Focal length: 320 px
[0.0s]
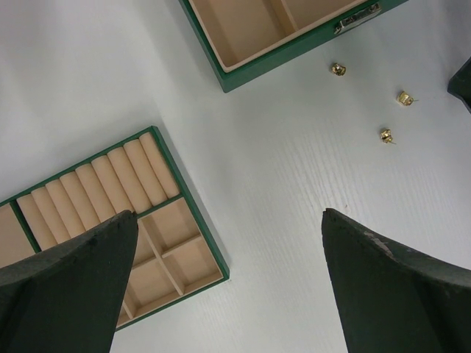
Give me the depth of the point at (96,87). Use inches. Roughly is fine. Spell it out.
twelve inches
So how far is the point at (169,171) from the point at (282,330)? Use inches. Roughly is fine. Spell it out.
eight inches
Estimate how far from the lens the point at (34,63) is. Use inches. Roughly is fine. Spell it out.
twelve inches
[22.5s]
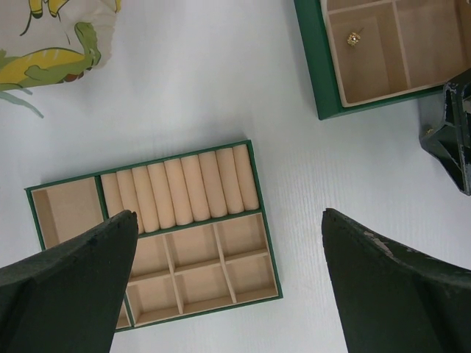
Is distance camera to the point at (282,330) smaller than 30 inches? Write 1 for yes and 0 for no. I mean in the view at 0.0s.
1
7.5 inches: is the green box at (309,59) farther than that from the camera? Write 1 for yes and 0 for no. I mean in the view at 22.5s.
1
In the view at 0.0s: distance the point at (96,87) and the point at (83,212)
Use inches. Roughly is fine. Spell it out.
five inches
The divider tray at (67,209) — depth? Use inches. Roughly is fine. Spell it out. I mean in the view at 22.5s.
twelve inches
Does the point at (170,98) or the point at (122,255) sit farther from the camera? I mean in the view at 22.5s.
the point at (170,98)
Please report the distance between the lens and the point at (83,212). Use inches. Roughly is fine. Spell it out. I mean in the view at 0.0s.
eleven inches
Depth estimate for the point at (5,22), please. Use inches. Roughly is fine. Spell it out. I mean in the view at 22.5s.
five inches
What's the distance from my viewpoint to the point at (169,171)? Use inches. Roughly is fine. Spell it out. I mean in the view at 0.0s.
eleven inches
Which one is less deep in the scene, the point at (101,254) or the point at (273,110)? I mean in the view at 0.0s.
the point at (101,254)
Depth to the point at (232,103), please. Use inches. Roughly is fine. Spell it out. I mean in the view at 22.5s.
twelve inches
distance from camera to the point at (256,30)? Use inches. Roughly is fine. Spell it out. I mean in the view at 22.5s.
twelve inches
